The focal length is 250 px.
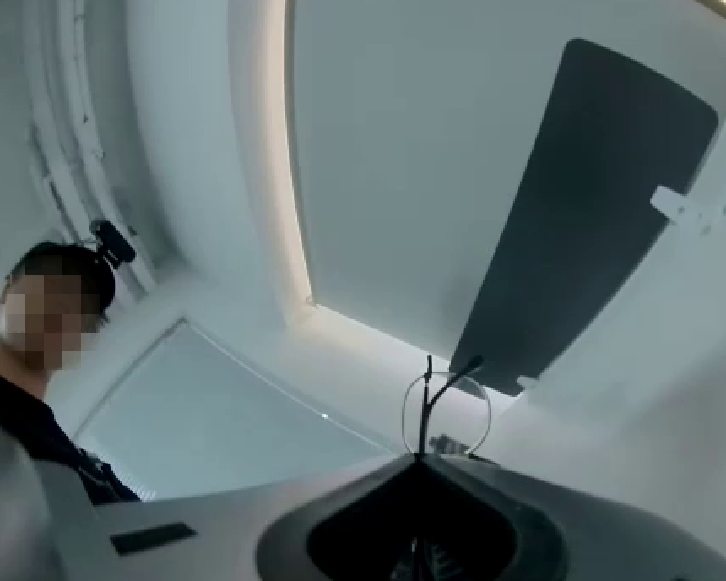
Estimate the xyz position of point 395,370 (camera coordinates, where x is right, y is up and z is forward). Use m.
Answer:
(0.123, -0.315, 0.962)

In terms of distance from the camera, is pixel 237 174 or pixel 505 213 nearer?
pixel 505 213

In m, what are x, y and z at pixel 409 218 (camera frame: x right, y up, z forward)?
(0.122, 0.199, 0.689)

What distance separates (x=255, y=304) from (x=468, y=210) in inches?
41.38

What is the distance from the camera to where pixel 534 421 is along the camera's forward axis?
455 millimetres

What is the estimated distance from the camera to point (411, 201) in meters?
0.657

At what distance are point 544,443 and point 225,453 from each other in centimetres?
105.9

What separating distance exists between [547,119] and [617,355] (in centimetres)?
36.5

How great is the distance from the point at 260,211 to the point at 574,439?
101.7 centimetres

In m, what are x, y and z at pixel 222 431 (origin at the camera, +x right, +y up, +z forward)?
(-0.582, -0.526, 0.892)

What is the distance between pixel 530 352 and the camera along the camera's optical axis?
49.9 centimetres

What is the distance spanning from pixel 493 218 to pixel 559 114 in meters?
0.319

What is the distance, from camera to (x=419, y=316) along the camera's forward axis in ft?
2.959

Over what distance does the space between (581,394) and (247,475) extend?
105.3cm

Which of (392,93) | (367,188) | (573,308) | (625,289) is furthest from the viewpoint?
(367,188)

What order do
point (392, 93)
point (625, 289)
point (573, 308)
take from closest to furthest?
point (625, 289) < point (573, 308) < point (392, 93)

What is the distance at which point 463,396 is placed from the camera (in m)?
0.829

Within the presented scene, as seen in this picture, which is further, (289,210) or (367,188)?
(289,210)

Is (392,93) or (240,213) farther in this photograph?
(240,213)

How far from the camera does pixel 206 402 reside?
0.979 m

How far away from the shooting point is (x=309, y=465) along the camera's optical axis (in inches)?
30.54

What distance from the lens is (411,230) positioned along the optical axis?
2.326 feet

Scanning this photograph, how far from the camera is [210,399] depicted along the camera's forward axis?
3.244 feet
